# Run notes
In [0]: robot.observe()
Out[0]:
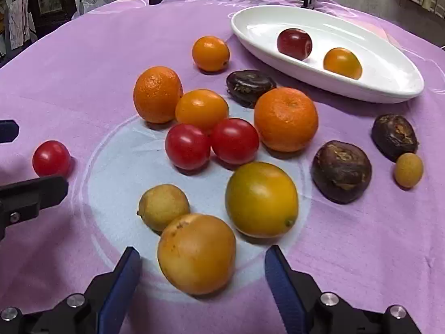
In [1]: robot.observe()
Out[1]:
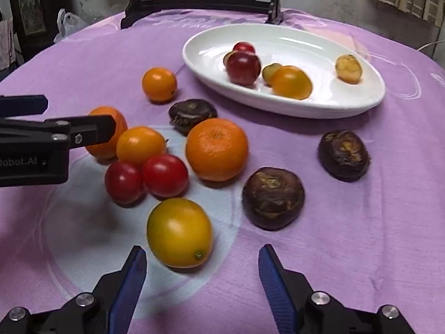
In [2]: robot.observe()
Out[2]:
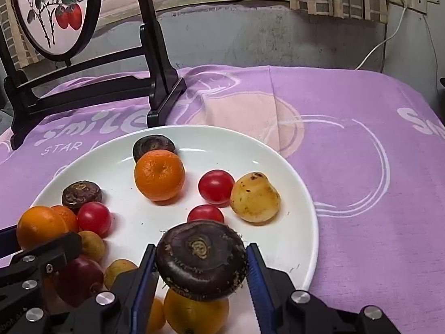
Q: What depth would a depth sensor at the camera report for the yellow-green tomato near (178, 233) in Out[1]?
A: Maybe 12.3 centimeters.
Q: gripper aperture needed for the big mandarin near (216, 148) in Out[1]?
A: roughly 4.3 centimeters
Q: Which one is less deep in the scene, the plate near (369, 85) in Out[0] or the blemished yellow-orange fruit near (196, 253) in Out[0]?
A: the blemished yellow-orange fruit
